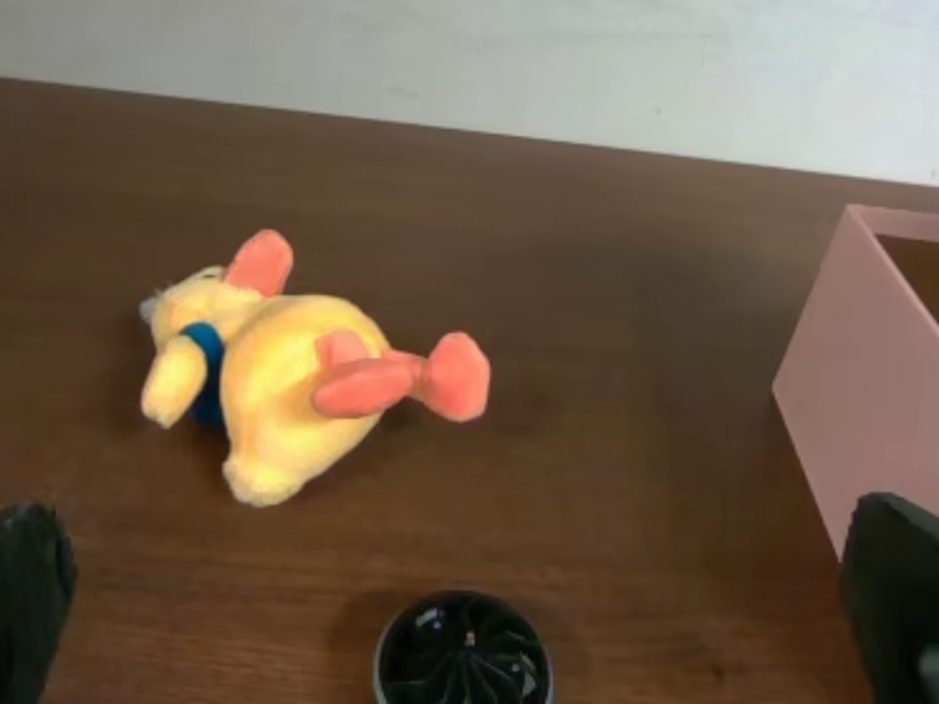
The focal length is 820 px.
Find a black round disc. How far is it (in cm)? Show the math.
Pixel: (463, 654)
Endpoints: (379, 647), (541, 647)
Apparent size = 541 − 379 = 162 px
Real size ≈ 4.8 cm
Distance = focal length × real size / apparent size = 820 × 4.8 / 162 = 24.3 cm
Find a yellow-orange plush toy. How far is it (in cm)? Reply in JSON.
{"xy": [283, 367], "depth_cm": 29.5}
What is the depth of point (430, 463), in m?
0.332
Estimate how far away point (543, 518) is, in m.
0.314
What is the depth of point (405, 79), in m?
0.606
